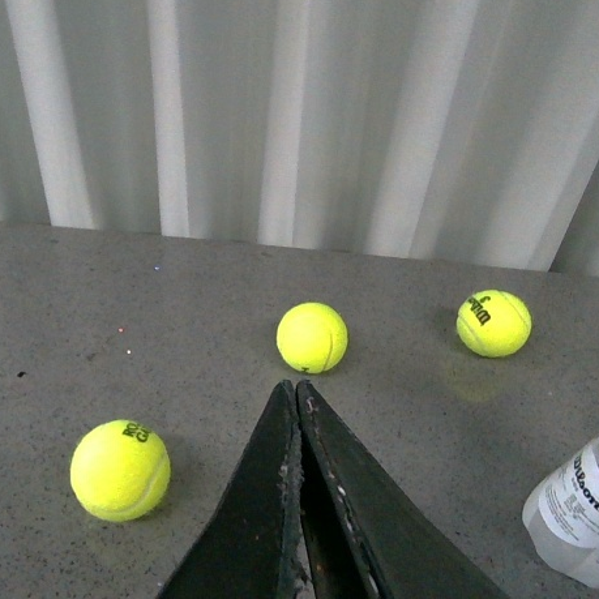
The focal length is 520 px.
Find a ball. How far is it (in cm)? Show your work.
Pixel: (122, 467)
Edge pixels: (72, 487), (168, 455)
Apparent span = √((168 - 72)² + (487 - 455)²) = 101 px
Actual span ≈ 6.5 cm
Distance = focal length × actual span / apparent span = 520 × 6.5 / 101 = 33.5 cm
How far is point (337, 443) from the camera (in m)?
0.08
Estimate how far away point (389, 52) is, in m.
0.56
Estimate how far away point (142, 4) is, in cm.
54.9
